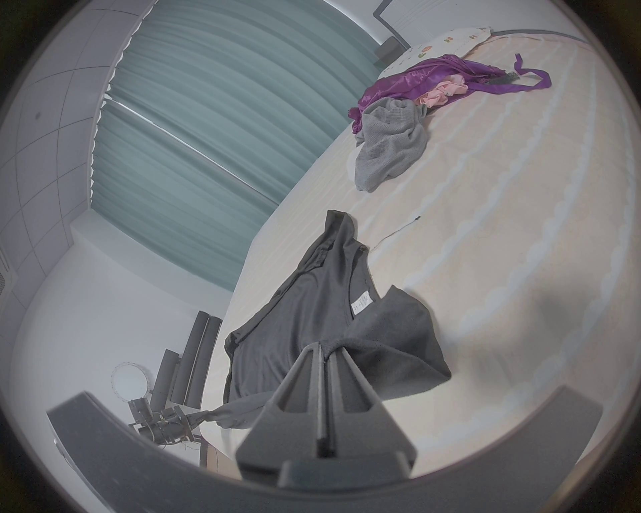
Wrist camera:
the surface at 282,111 compared to the surface at 426,199, nearer ... The surface at 426,199
estimated depth of the surface at 335,185 ... 53.3 centimeters
depth at the surface at 394,283 ... 20.4 centimeters
the surface at 464,243 observed depth ... 15.1 centimeters
distance from camera to the surface at 278,196 ... 161.2 centimeters
Euclidean distance the surface at 470,212 to the surface at 426,199 ... 7.5 centimeters
